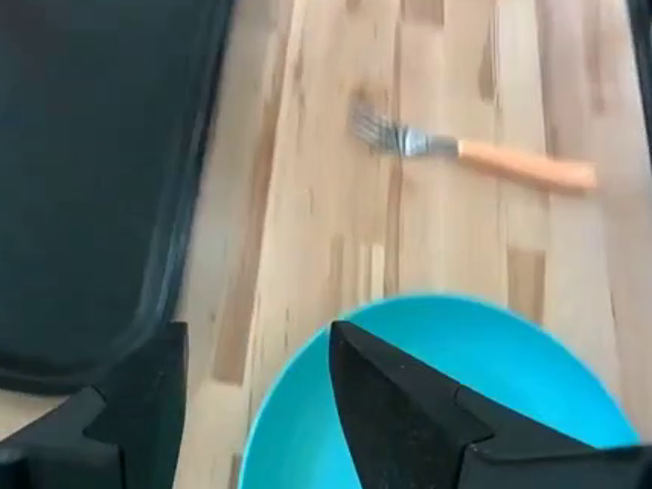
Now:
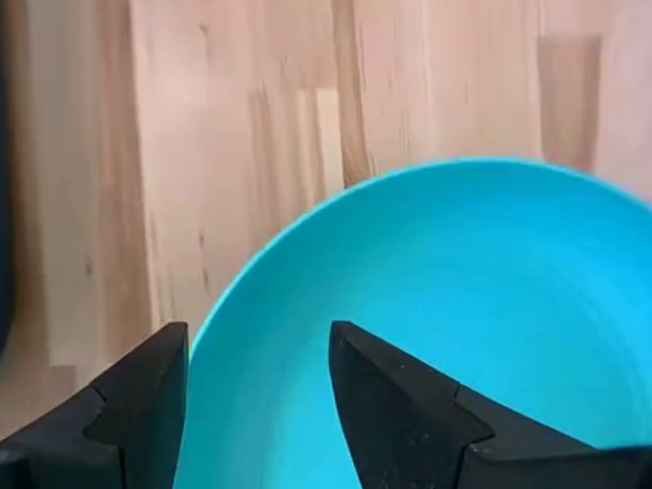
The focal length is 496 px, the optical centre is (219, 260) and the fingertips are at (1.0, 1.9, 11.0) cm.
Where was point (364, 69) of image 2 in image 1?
[403, 240]
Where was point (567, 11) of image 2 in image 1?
[525, 233]
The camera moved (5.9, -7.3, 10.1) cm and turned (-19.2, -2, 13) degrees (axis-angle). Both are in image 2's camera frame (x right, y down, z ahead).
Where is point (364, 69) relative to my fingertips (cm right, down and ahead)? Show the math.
Match in image 1: (403, 240)
Lens distortion: small
Corrected for the turn = (403, 240) rotated by (19.2, 2, -13) degrees = (410, 15)
Parallax in y = 15 - 69 = -54 px
Pixels from centre = 15 - 260 = -245 px
Depth = (focal length * move down - pixels from centre * move ahead) / parallax = (496 * (-7.3) - (-245) * 10.1) / (-54) = (-3620.8 - (-2474.5)) / (-54) = -1146.3 / (-54) = 21.2 cm
Right of the camera = (x - centre x) * depth / focal length = (364 - 219) * 21.2 / 496 = 6.2 cm
Down from the camera = (y - centre y) * depth / focal length = (69 - 260) * 21.2 / 496 = -8.2 cm
Offset = (right, down, depth) - fingertips = (6.2, -8.2, 21.2) - (1.0, 1.9, 11.0) = (5.2, -10.1, 10.2) cm
Between the fingers? no
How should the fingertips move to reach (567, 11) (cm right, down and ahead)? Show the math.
Match in image 1: (525, 233)
Lens distortion: small, but the parallax is too slight for a reliable depth
Estimated depth: about 22.4 cm
Right of the camera: about 16.0 cm
Down from the camera: about -11.4 cm
Offset = (right, down, depth) - fingertips = (16.0, -11.4, 22.4) - (1.0, 1.9, 11.0) = (15.0, -13.3, 11.4) cm
Between the fingers? no
